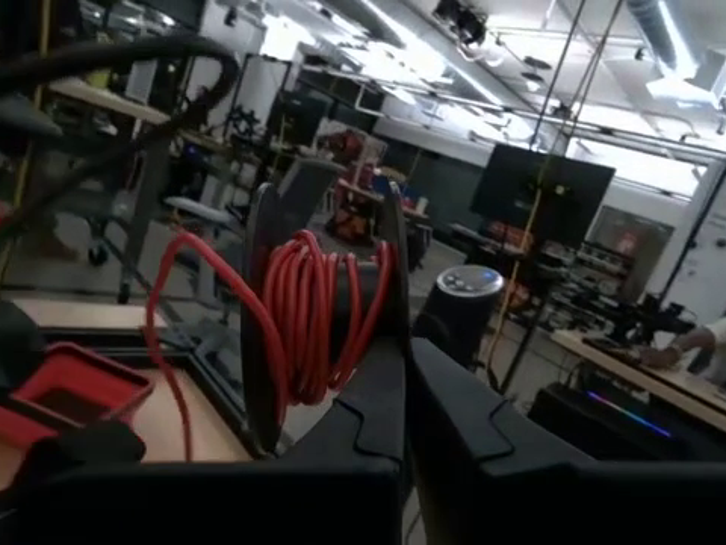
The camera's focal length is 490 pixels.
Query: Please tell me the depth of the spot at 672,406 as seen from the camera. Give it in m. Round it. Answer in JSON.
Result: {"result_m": 2.06}
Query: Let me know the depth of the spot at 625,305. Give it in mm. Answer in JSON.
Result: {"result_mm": 2367}
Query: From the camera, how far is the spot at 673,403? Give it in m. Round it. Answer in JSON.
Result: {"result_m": 1.94}
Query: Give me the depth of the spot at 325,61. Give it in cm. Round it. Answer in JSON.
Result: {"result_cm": 532}
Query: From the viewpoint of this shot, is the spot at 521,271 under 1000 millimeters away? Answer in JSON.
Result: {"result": false}
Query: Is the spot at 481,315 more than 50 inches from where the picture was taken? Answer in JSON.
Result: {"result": false}
